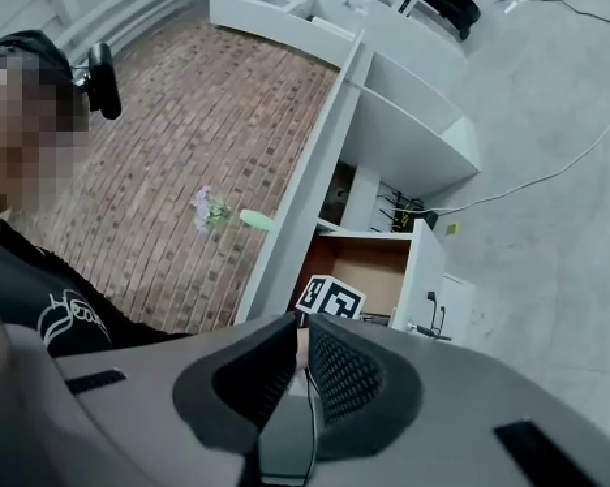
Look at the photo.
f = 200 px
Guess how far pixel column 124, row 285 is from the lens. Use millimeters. 817mm
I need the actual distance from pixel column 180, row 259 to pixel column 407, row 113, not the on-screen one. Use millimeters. 1234mm
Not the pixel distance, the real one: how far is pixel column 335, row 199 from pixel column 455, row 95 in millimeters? 1236mm
